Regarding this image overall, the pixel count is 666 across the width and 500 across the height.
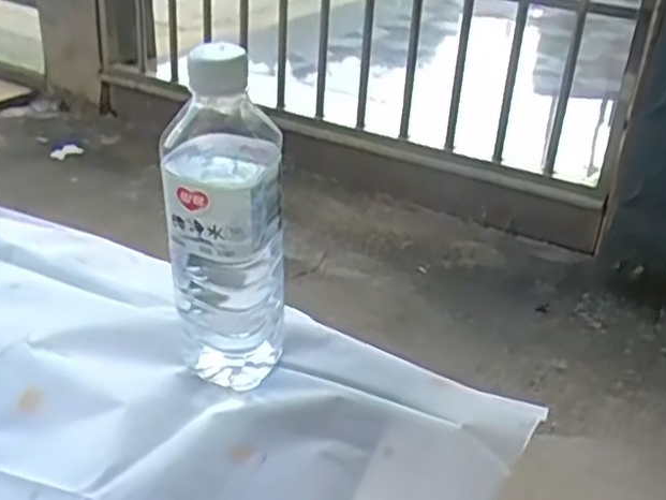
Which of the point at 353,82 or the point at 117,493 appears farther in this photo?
the point at 353,82

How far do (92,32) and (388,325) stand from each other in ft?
4.333

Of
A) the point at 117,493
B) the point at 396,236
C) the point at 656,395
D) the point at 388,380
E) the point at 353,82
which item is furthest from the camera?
the point at 353,82

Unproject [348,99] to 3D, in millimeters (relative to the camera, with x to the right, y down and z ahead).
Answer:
(44, -445, 2330)

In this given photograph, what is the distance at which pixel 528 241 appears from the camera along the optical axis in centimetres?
171.8

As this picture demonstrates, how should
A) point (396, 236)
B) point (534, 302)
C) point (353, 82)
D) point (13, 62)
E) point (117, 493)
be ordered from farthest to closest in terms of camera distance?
point (13, 62) → point (353, 82) → point (396, 236) → point (534, 302) → point (117, 493)

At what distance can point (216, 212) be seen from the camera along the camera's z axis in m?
0.432

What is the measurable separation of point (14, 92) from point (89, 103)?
0.781 ft

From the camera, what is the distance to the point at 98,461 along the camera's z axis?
42.2 centimetres

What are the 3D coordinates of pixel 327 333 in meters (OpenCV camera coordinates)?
(-0.004, 0.057, 0.545)

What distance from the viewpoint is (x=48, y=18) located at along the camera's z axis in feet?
7.593

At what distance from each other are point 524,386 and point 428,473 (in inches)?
37.85

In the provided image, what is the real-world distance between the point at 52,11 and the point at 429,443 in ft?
7.186

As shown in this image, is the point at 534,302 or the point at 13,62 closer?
the point at 534,302

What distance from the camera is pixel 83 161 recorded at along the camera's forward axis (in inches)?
81.39

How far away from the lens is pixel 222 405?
0.486 metres

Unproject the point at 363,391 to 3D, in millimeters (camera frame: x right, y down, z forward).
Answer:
(19, 88, 493)

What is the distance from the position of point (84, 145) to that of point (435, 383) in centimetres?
185.4

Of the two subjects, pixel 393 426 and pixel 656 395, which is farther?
pixel 656 395

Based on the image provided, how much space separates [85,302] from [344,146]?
1426 mm

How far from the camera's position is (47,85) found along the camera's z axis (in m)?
2.430

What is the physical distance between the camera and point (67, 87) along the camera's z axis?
7.716 feet

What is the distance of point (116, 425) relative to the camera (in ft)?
1.469
